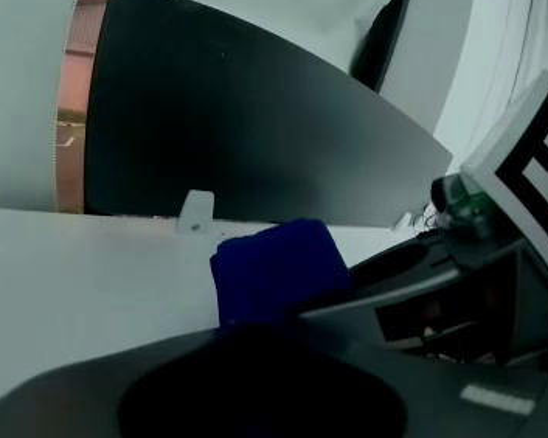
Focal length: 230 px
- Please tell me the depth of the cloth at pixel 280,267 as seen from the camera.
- It's about 0.140 m away.
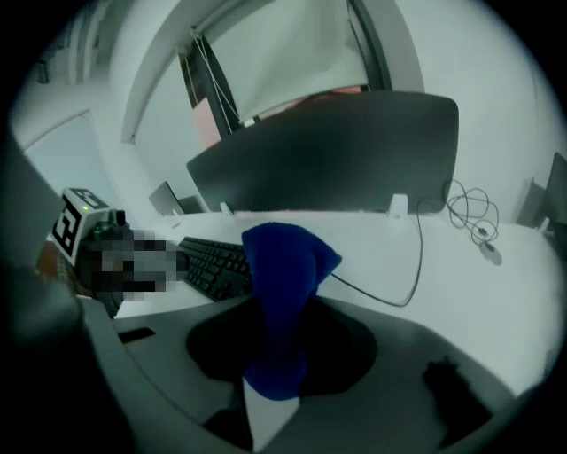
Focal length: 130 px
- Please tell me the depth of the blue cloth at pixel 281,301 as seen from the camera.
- It's about 0.076 m away.
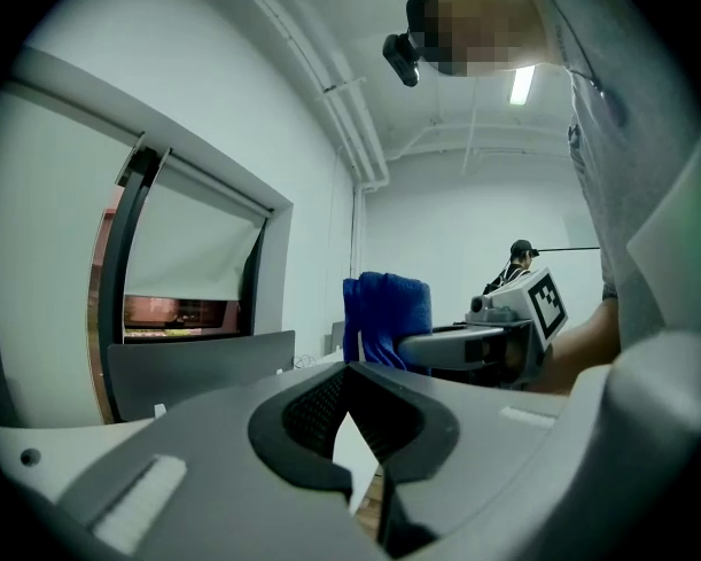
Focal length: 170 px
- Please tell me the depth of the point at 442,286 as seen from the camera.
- It's about 1.845 m away.
